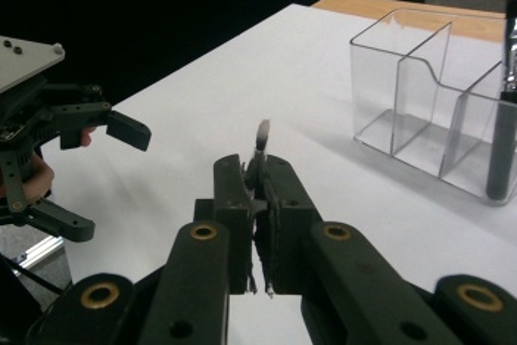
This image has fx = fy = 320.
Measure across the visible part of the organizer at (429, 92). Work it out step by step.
Real size ≈ 12.5 cm
Edges: (441, 14), (441, 180)
Size in the image = 180 - 14 = 166 px
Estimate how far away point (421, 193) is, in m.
0.250
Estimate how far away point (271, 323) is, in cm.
21.9
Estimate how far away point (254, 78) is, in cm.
44.2
